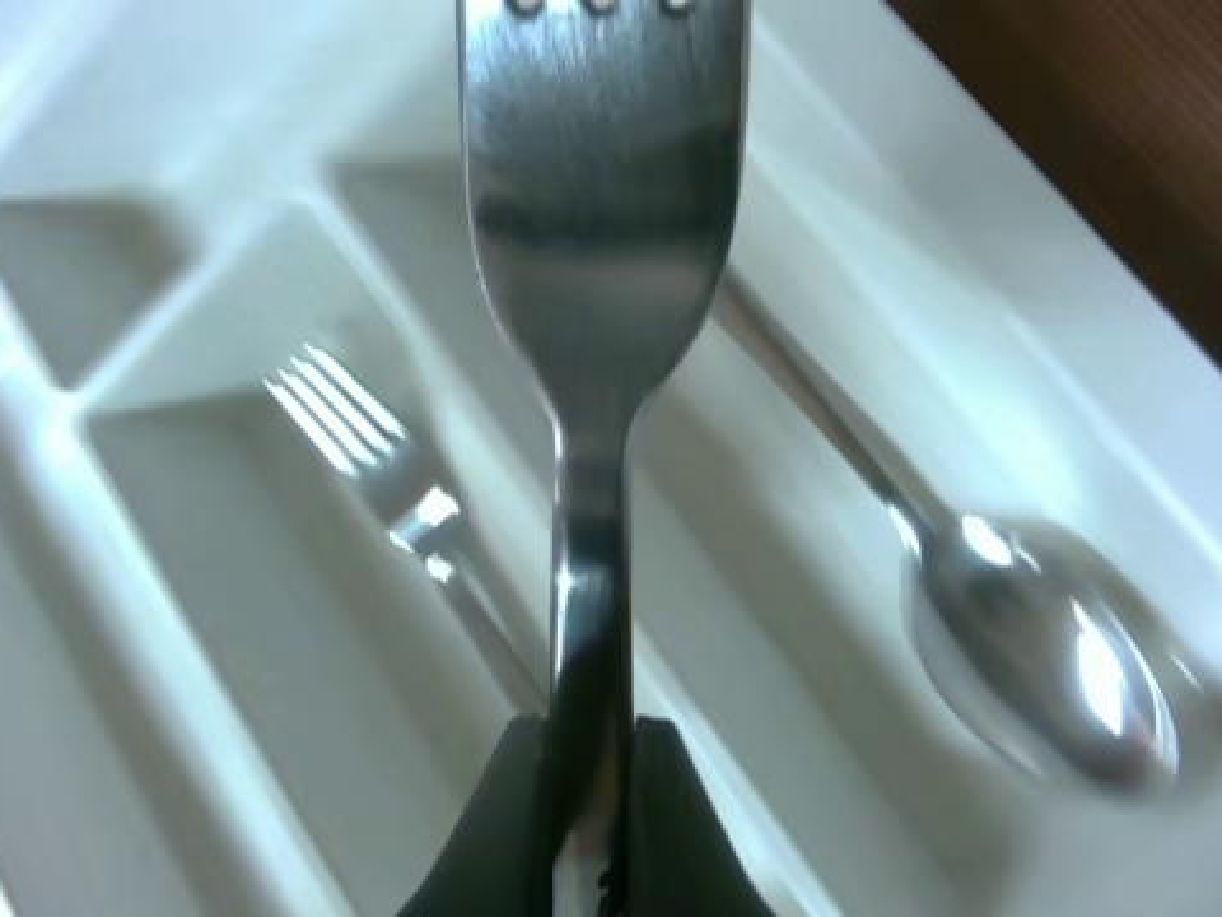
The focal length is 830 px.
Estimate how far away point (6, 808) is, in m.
0.254
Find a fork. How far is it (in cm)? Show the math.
Position in the image: (385, 459)
Opposite edges: (399, 546), (459, 499)
Size in pixels = √((459 - 399)² + (546 - 499)²) = 76 px
Physical size ≈ 2.4 cm
Depth = focal length × physical size / size in pixels = 830 × 2.4 / 76 = 26.2 cm
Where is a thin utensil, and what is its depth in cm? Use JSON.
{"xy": [602, 77], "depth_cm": 8.3}
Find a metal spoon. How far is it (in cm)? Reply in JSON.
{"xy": [1055, 661], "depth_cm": 18.9}
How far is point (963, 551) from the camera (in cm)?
19.7
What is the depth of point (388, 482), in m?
0.252
